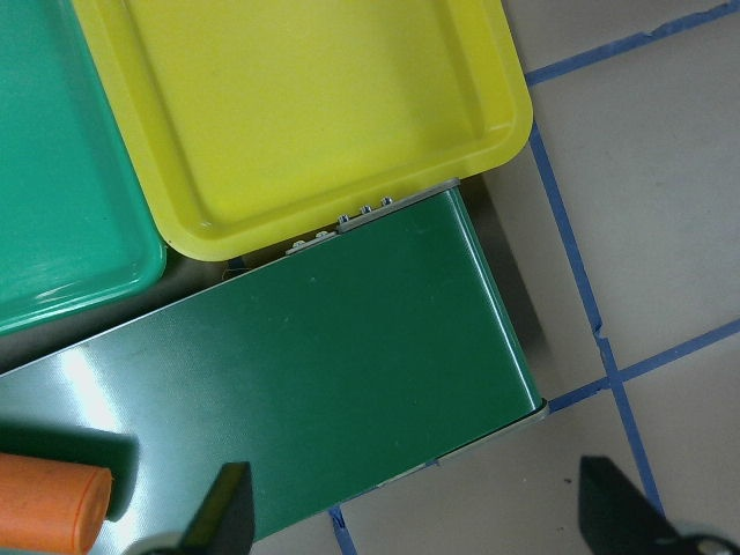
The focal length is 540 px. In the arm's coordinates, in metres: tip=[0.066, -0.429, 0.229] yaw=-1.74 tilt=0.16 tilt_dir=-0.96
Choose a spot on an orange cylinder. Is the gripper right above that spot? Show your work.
Orange cylinder: at (52, 502)
Going straight down, the gripper lands at: (361, 374)
Gap right in the picture: about -0.171 m
Gap up in the picture: about -0.060 m
Picture right, in the arm's axes = (cos(yaw), sin(yaw)) = (cos(-1.74), sin(-1.74)) = (-0.168, -0.986)
Picture up, in the arm's axes = (-sin(yaw), cos(yaw)) = (0.986, -0.168)
Move = gap right * picture right + gap up * picture up = -0.171 * (-0.168, -0.986) + (-0.060) * (0.986, -0.168) = (-0.030, 0.179) m
Goal = tip + move = (0.066, -0.429) + (-0.030, 0.179) = (0.036, -0.250) m
Distance to move = sqrt((-0.030)^2 + 0.179^2) = 0.181 m
Lined up (within 0.02 m)? 0.181 >= 0.02, so no
